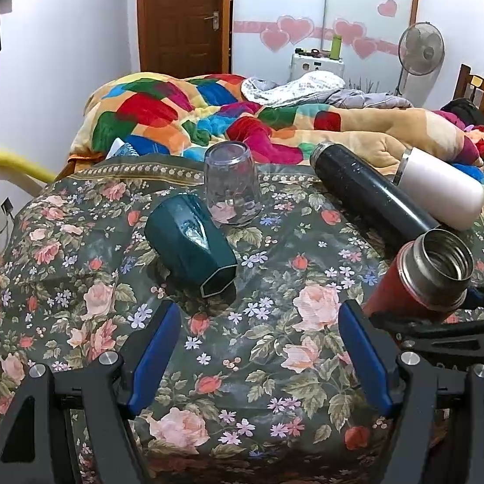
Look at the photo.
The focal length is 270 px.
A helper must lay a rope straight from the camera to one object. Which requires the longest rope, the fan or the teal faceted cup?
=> the fan
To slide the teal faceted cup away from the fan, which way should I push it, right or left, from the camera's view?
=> left
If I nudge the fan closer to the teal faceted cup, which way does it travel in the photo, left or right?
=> left
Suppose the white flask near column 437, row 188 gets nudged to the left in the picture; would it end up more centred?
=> yes
